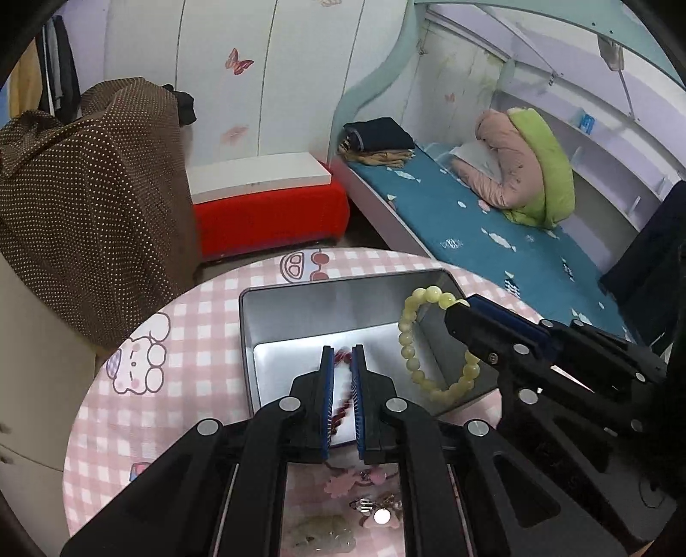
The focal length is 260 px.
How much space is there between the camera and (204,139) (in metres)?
0.97

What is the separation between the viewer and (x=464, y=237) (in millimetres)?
888

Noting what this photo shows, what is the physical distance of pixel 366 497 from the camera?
0.13 meters

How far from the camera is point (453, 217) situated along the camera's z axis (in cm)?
96.8

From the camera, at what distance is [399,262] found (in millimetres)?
284

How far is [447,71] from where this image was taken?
1.10 meters

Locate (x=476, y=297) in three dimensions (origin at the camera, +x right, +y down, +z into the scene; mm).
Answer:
(72, 6, 132)

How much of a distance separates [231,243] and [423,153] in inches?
47.81

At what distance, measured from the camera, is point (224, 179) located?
0.97m

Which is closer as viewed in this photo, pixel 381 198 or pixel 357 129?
pixel 381 198

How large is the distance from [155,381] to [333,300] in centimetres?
15.3

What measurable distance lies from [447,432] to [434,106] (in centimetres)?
175.1

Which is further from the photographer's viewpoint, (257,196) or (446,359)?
(257,196)

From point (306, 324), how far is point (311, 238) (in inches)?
43.76

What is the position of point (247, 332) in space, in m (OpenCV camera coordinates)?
(-0.057, 0.026, 0.147)

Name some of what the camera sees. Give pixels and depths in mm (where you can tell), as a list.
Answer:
- grey tin (300, 309): 172 mm
- pink checked tablecloth (128, 428)
- red bead bracelet (341, 387)

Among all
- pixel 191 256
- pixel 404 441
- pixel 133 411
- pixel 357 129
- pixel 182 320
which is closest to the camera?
pixel 404 441

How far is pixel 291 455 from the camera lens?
0.225 ft
